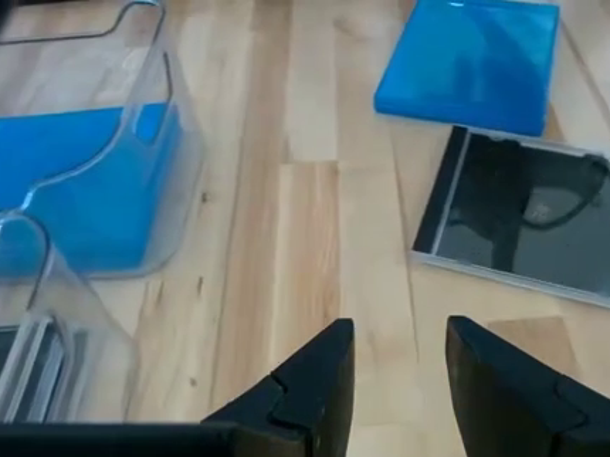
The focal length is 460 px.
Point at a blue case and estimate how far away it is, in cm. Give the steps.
Location: (467, 75)
Endpoints: (394, 52), (551, 71)
Apparent span = √((551 − 394)² + (71 − 52)²) = 158 px
Real span ≈ 14.2 cm
Depth = focal length × real span / apparent span = 460 × 14.2 / 158 = 41.3 cm
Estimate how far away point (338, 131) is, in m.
0.39
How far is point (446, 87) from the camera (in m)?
0.40
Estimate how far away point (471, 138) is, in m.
0.37
